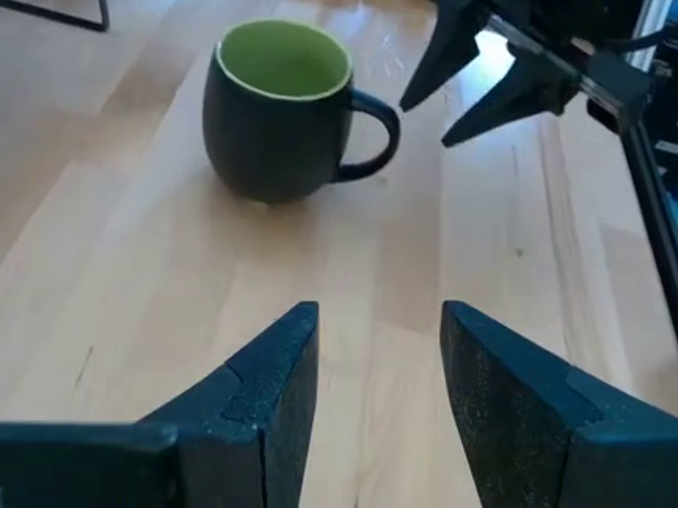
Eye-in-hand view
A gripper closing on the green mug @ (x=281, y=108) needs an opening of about 0.100 meters.
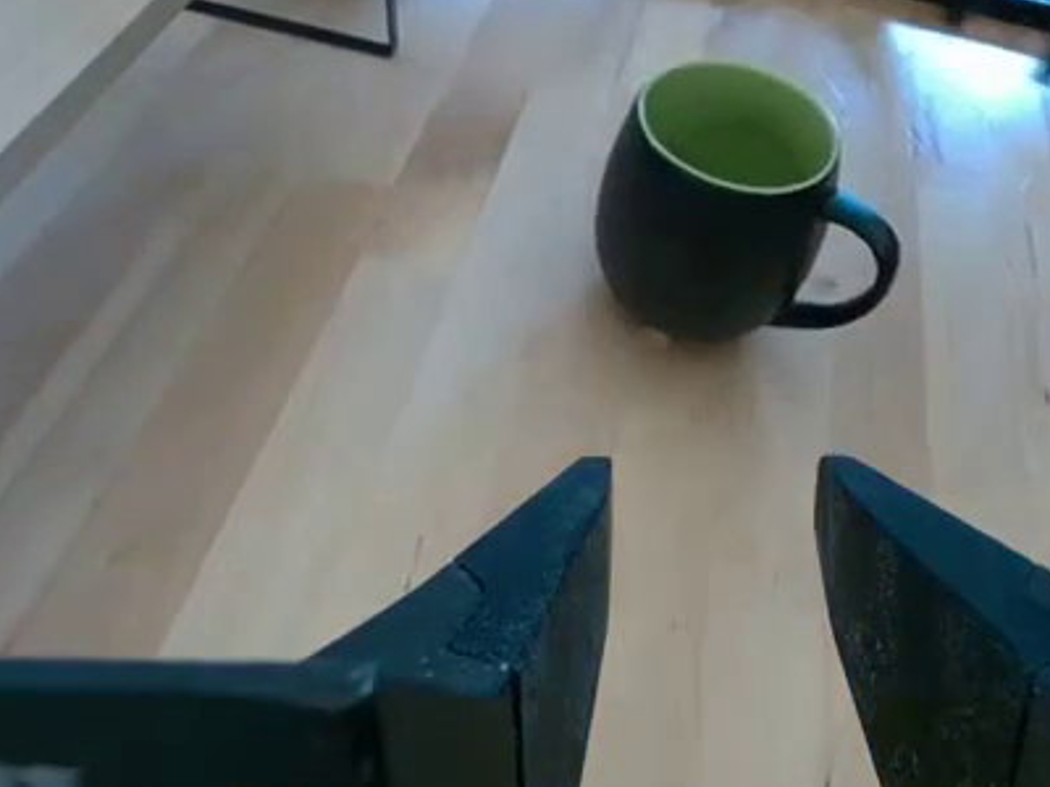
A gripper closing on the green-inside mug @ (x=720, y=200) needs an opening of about 0.106 meters.
